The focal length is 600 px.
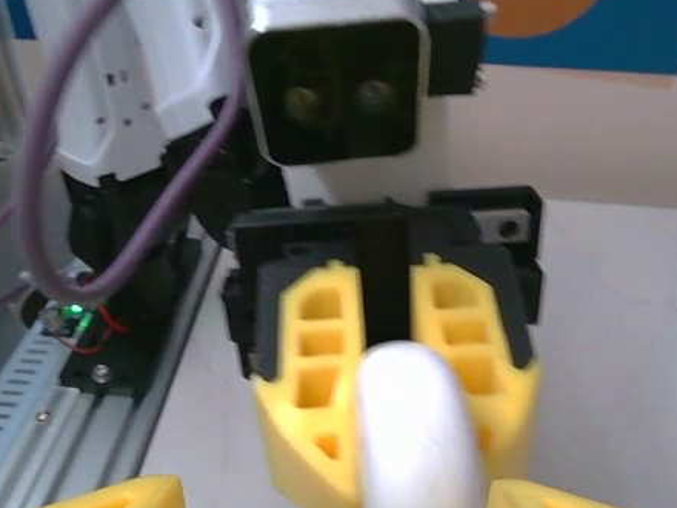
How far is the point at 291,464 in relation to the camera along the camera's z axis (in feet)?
0.423

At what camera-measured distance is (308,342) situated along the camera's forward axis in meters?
0.144

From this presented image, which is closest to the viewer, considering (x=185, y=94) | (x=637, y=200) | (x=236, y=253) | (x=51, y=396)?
(x=236, y=253)

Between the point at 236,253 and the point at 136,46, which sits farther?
the point at 136,46

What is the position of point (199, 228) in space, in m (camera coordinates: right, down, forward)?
(-0.146, -0.026, 0.634)

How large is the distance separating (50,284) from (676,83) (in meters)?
0.734

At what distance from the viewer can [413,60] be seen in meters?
0.138

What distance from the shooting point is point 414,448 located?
0.098 m

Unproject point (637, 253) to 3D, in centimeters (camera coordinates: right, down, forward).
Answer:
(31.1, 0.0, 63.0)

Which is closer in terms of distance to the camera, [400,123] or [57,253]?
[400,123]

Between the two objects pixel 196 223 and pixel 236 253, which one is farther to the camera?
pixel 196 223

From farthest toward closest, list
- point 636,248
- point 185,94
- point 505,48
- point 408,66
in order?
point 505,48 > point 636,248 > point 185,94 > point 408,66

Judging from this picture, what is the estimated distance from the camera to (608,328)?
0.535 m

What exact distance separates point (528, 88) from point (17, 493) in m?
0.647

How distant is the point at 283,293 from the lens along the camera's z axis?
0.156 metres

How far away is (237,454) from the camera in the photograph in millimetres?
413

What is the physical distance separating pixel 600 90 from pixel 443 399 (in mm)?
704

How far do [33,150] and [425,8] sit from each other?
10.6 centimetres

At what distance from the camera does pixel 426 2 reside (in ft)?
0.499

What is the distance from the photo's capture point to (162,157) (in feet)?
1.416

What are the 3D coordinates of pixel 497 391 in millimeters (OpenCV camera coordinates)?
(36, 31, 135)

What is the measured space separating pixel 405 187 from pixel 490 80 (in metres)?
0.576

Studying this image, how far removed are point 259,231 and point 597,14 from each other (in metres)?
0.622
